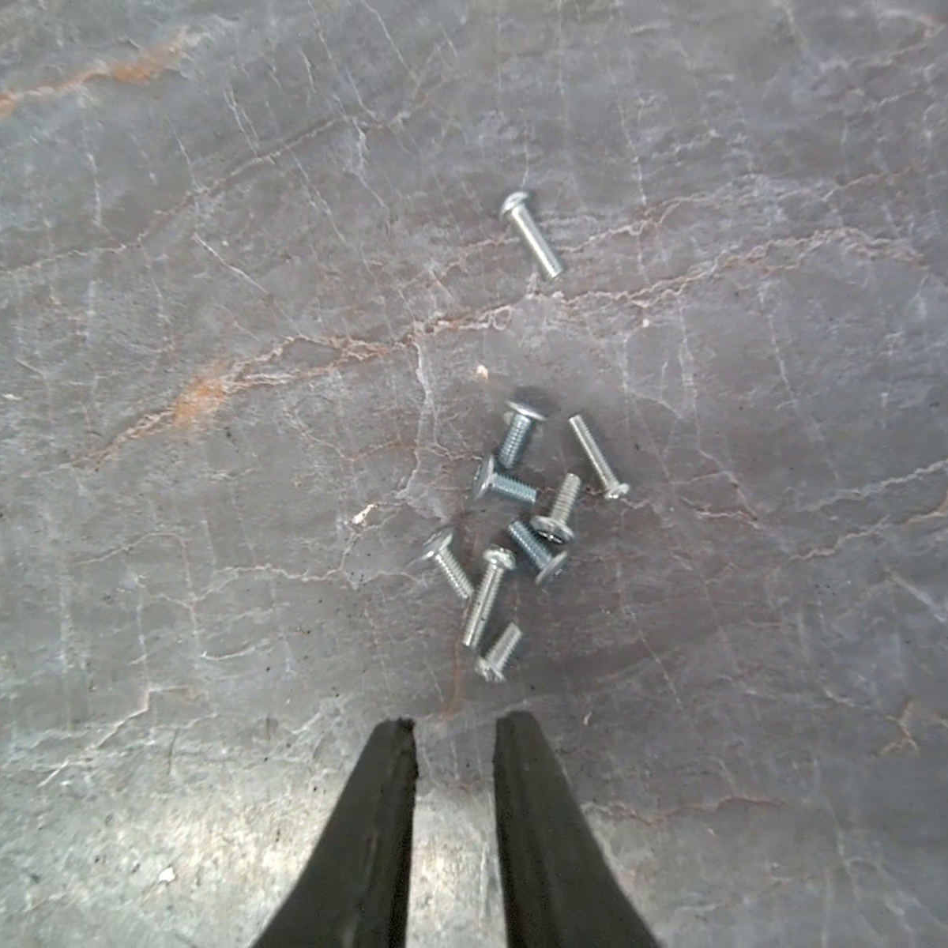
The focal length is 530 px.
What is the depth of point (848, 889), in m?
0.12
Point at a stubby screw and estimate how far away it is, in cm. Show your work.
Location: (616, 488)
Edge pixels: (569, 421), (620, 496)
Size in pixels = sqrt((620 - 569)^2 + (496 - 421)^2) = 91 px
True size: about 2.2 cm
Depth = focal length * true size / size in pixels = 530 * 2.2 / 91 = 12.8 cm
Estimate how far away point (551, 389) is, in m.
0.14
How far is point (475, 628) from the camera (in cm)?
13.0
